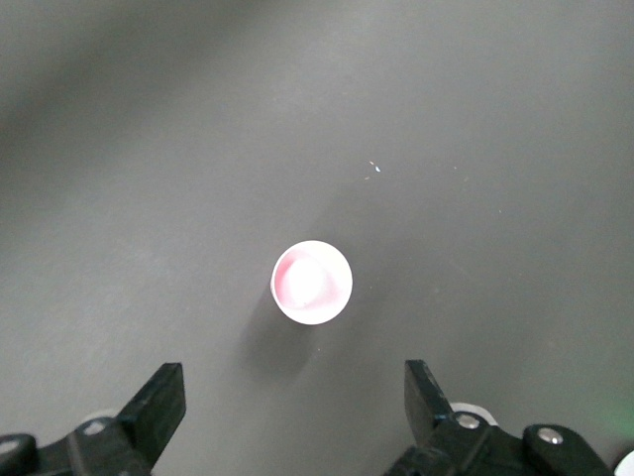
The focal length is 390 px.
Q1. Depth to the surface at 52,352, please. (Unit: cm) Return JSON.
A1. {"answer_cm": 35}

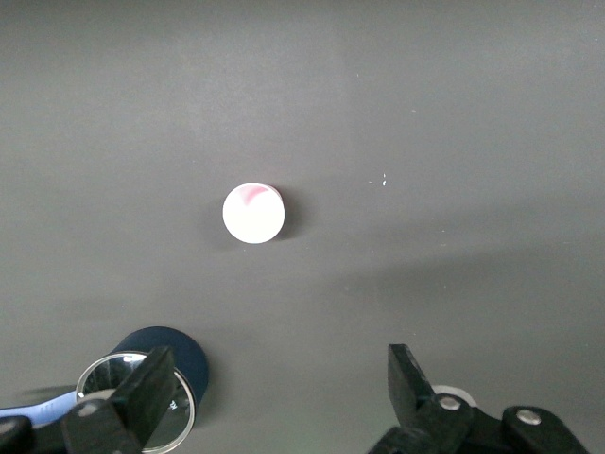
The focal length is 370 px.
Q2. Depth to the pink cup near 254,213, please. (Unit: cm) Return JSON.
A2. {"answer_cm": 49}

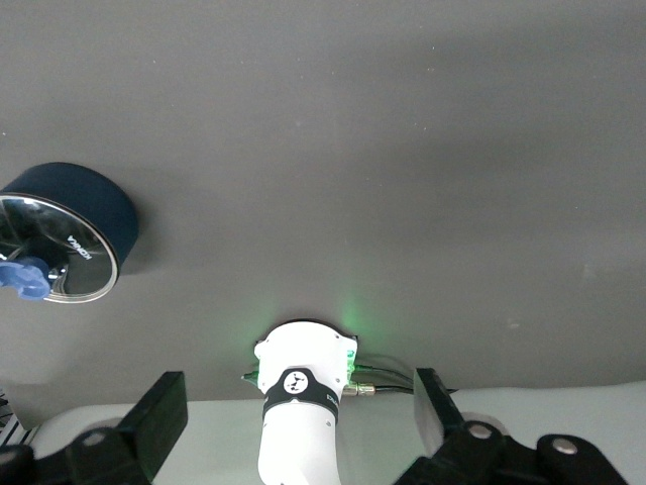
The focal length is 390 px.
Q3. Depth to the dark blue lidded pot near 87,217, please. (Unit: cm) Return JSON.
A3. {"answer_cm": 44}

